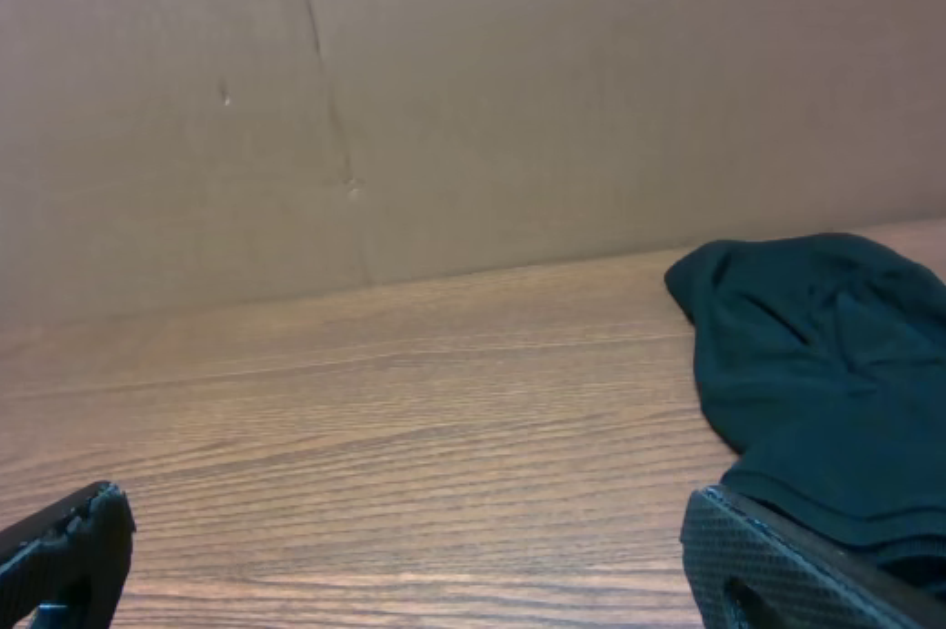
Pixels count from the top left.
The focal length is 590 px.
sideways move needed to align with the fabric at column 845, row 348? A rough figure will do.
0.28 m right
How far in front of the tool tip does the fabric at column 845, row 348 sit along the approach axis, ignoring sideways offset? A rough figure will do.
0.26 m
